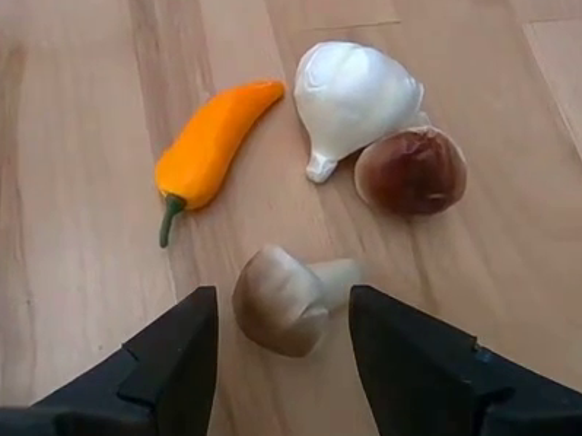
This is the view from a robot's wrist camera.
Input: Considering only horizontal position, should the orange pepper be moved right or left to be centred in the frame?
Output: Right.
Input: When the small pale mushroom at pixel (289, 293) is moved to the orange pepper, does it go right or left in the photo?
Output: Left.
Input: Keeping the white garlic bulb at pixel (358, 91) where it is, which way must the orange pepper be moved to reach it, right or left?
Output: Right.
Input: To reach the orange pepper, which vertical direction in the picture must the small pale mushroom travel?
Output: Up.
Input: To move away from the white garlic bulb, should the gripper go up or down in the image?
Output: Down.
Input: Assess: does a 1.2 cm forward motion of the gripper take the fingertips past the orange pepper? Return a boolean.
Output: False
